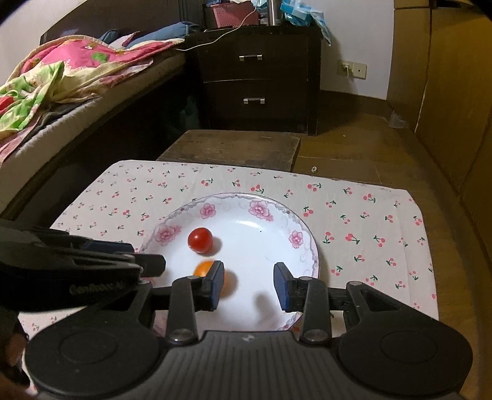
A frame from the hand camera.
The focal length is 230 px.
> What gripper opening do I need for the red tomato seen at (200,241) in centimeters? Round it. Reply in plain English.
Maybe 3 cm.
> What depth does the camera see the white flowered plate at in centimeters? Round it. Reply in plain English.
The white flowered plate sits about 26 cm away.
